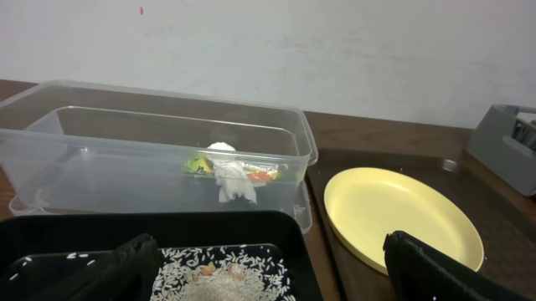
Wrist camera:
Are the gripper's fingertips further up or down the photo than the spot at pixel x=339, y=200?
down

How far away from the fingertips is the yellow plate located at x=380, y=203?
31.4 cm

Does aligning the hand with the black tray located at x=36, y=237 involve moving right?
no

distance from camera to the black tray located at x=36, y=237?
23.6 cm

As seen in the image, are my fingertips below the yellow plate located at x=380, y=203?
yes

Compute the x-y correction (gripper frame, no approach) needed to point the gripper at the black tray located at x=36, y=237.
left: 20.4 cm, then down: 9.9 cm

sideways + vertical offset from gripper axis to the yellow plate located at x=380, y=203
right: 15.0 cm, then down: 15.4 cm

